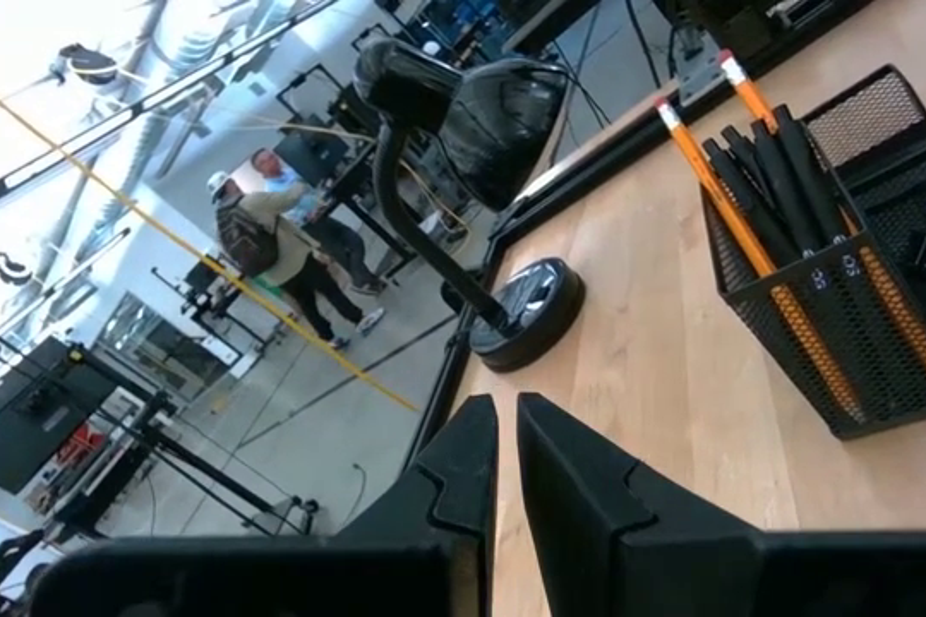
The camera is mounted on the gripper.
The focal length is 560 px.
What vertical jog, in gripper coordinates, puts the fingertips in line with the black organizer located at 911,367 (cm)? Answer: down: 3.7 cm
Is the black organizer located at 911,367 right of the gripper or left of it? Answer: right
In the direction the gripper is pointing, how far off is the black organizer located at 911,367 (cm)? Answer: 9.8 cm
